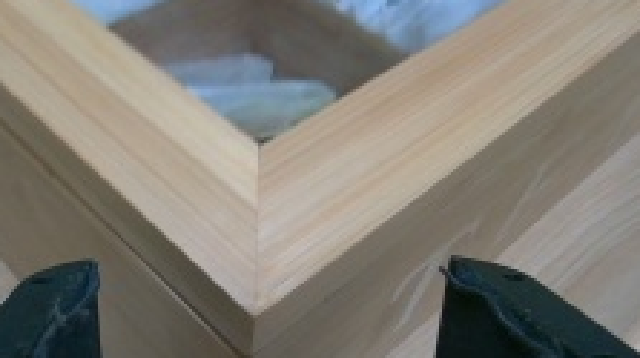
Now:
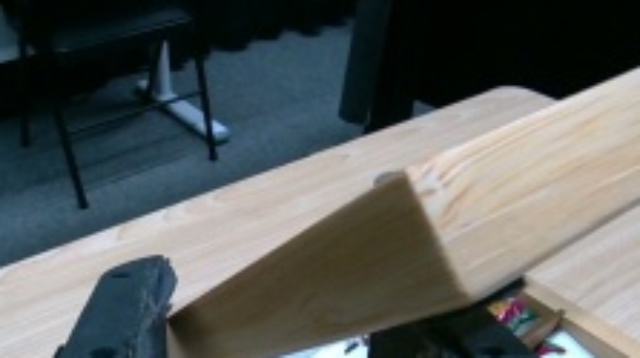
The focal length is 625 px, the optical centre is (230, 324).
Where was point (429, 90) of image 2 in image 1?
out of view
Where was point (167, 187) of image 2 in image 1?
out of view
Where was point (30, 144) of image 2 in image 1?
out of view
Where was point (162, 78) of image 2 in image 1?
out of view
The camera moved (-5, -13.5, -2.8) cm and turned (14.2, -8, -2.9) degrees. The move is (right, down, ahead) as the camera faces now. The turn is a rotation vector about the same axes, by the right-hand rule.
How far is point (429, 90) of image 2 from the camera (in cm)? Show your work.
Match in image 1: out of view, so can't triangulate
Estimated depth ≈ 145.3 cm
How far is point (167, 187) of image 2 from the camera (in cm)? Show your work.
Match in image 1: out of view, so can't triangulate
Estimated depth ≈ 177.1 cm
